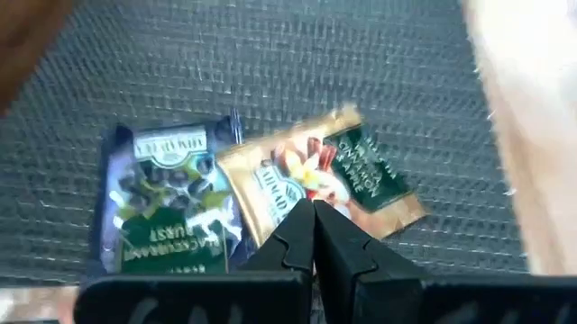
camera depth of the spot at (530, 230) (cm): 13.1
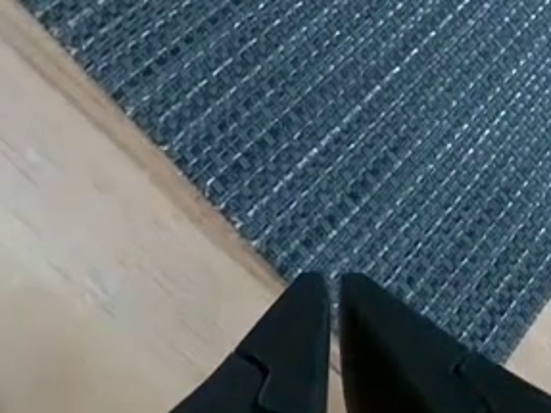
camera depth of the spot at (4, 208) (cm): 15.4
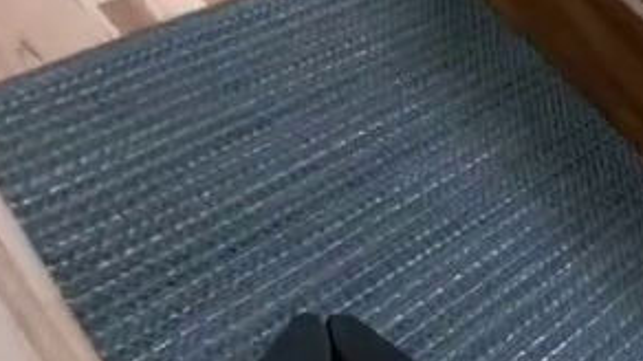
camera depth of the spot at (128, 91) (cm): 28.7
